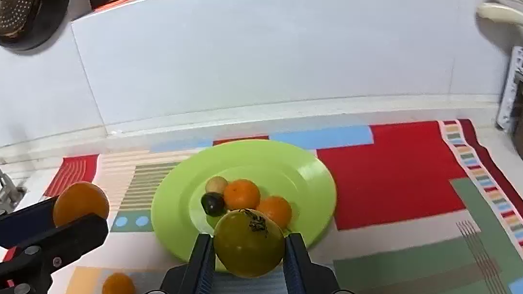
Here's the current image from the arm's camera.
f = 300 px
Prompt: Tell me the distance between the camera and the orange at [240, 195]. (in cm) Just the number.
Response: 32.3

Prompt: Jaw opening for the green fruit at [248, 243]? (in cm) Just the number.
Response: 2.6

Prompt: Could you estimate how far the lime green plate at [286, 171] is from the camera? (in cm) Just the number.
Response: 38.4

